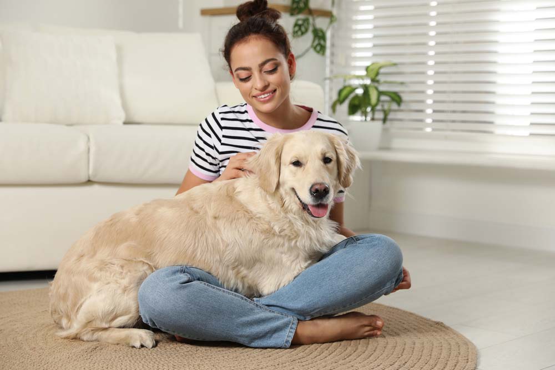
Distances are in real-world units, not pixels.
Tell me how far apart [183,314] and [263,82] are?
748 millimetres

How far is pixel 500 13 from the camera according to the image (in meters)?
3.84

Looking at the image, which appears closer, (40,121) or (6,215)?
(6,215)

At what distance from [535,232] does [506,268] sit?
0.64 metres

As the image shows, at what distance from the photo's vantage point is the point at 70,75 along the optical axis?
3.34 m

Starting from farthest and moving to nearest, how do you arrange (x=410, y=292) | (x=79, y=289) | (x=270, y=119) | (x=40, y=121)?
1. (x=40, y=121)
2. (x=410, y=292)
3. (x=270, y=119)
4. (x=79, y=289)

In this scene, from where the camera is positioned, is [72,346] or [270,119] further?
[270,119]

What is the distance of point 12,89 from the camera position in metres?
3.19

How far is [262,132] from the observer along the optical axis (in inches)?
86.7

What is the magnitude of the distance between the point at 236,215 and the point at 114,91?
180cm

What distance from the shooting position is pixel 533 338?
2078 millimetres

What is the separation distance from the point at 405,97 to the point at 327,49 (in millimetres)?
719

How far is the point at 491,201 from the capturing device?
12.7 feet

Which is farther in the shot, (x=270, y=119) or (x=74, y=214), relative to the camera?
(x=74, y=214)

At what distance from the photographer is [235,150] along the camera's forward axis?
221 centimetres

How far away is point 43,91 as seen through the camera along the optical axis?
127 inches

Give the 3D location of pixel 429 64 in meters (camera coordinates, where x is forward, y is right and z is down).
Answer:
(4.17, 0.93, -0.73)

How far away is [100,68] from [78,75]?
0.44 ft

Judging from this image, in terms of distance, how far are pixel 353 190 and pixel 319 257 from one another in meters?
2.28

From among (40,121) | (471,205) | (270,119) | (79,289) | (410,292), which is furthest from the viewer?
(471,205)

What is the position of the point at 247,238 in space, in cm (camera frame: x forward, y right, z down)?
(188, -8, 15)

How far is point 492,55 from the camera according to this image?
389cm

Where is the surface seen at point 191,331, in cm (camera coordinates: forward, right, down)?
(181, -23, 39)
